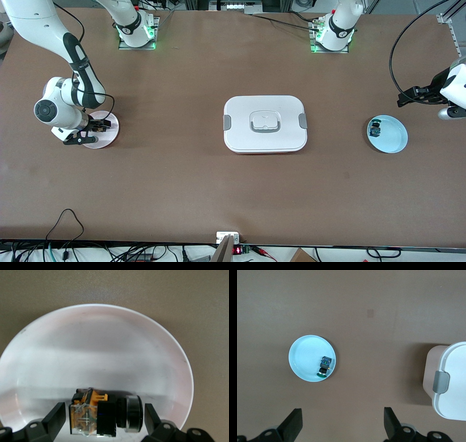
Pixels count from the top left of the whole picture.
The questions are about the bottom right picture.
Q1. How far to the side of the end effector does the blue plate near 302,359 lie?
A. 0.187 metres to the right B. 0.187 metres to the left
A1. B

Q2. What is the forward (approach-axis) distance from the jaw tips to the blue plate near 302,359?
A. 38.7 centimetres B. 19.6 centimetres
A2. A

